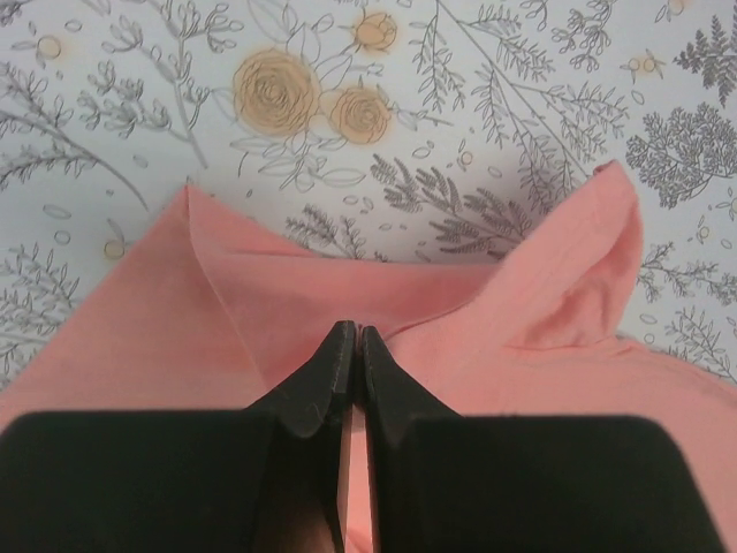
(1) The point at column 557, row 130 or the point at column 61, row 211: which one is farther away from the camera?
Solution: The point at column 557, row 130.
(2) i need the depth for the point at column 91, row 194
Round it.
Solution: 0.20 m.
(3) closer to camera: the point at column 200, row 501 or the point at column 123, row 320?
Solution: The point at column 200, row 501.
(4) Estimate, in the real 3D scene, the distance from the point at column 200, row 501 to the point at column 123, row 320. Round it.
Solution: 0.20 m.
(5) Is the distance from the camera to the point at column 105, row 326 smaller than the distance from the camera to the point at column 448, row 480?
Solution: No.
